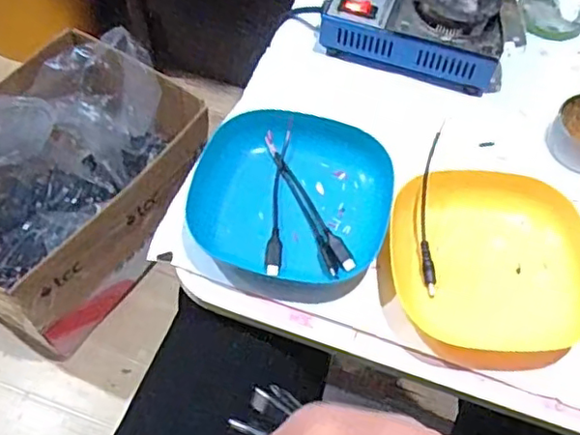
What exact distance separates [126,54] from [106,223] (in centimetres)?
24.2

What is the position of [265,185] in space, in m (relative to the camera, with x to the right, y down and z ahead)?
(-0.018, -0.024, 0.463)

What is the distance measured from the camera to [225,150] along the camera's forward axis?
46.2cm

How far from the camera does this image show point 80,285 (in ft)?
2.777

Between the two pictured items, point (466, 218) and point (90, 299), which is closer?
point (466, 218)

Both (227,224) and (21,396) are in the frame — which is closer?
(227,224)

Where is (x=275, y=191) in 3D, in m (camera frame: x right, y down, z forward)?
(-0.010, -0.019, 0.462)

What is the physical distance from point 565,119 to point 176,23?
80.3 cm

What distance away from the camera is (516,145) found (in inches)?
19.73

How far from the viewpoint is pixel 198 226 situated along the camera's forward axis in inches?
16.96

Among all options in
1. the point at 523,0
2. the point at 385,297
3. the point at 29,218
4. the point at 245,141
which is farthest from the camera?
the point at 29,218

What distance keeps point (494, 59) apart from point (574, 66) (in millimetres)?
97

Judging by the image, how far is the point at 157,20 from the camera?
1.152 metres

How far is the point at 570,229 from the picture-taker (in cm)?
43.3

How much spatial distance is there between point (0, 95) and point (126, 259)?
0.932 ft

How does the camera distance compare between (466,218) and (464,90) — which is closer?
(466,218)

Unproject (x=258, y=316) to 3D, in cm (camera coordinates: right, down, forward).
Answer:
(-2.1, 6.8, 42.1)

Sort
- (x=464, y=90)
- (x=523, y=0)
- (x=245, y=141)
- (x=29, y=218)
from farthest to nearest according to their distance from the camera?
(x=29, y=218) → (x=523, y=0) → (x=464, y=90) → (x=245, y=141)

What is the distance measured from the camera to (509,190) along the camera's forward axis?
0.457 metres

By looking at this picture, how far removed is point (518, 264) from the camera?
0.438 meters

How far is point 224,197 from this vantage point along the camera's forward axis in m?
0.450

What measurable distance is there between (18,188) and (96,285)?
0.198 metres

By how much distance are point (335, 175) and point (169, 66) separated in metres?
0.830
